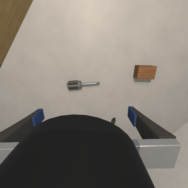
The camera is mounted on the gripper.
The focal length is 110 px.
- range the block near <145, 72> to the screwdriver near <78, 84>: 18.7 centimeters.
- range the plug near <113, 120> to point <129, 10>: 31.9 centimeters.
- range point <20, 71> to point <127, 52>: 30.8 centimeters.
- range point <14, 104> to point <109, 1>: 39.6 centimeters.
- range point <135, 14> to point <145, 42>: 7.5 centimeters.
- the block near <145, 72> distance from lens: 29.4 centimeters.
